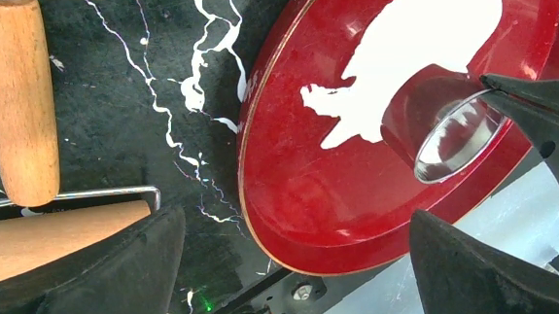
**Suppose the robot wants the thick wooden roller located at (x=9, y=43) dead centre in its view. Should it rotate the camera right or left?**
Left

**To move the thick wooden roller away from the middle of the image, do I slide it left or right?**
Left

